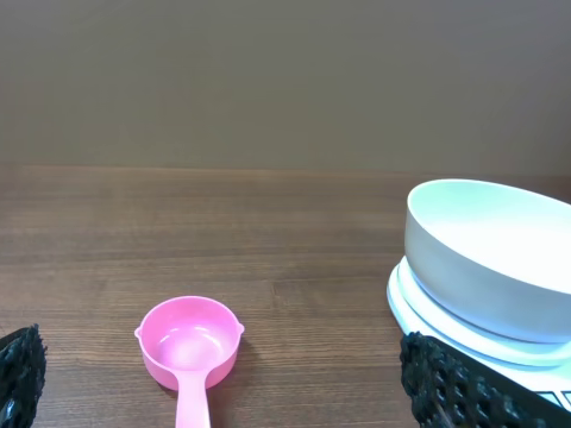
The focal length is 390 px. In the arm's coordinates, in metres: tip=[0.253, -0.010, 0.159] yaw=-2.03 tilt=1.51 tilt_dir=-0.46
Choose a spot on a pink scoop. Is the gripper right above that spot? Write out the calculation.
Pink scoop: pixel (188, 333)
Going straight down, the gripper lands: below the image
Error right in the image ≈ -0.029 m
Error up in the image ≈ 0.156 m
Image right, in the arm's axes = (cos(yaw), sin(yaw)) = (cos(-2.03), sin(-2.03)) = (-0.443, -0.896)
Image up, in the arm's axes = (-sin(yaw), cos(yaw)) = (0.896, -0.443)
Move = error right × image right + error up × image up = -0.029 × (-0.443, -0.896) + 0.156 × (0.896, -0.443) = (0.153, -0.043) m
Goal = tip + move = (0.253, -0.010) + (0.153, -0.043) = (0.406, -0.053) m
Length of the move = √(0.153² + (-0.043)²) = 0.159 m
Lined up (within 0.02 m)? 0.159 ≥ 0.02, so no
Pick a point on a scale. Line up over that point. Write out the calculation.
Scale: pixel (563, 370)
Going straight down, the gripper lands: below the image
Error right in the image ≈ 0.246 m
Error up in the image ≈ 0.121 m
Image right, in the arm's axes = (cos(yaw), sin(yaw)) = (cos(-2.03), sin(-2.03)) = (-0.443, -0.896)
Image up, in the arm's axes = (-sin(yaw), cos(yaw)) = (0.896, -0.443)
Move = error right × image right + error up × image up = 0.246 × (-0.443, -0.896) + 0.121 × (0.896, -0.443) = (-0.001, -0.274) m
Goal = tip + move = (0.253, -0.010) + (-0.001, -0.274) = (0.252, -0.284) m
Length of the move = √((-0.001)² + (-0.274)²) = 0.274 m
Lined up to begin with (within 0.02 m)? 0.274 ≥ 0.02, so no
